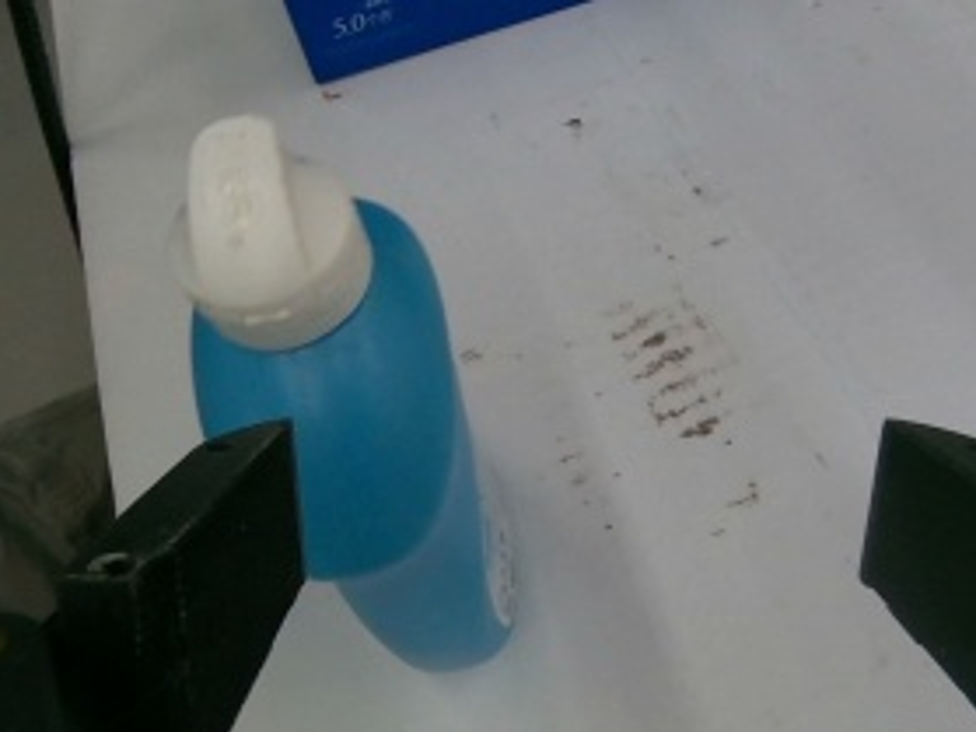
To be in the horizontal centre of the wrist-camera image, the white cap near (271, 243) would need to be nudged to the right.
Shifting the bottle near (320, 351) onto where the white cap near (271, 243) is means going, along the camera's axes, 0.5 centimeters left, 1.6 centimeters up and 1.1 centimeters back.
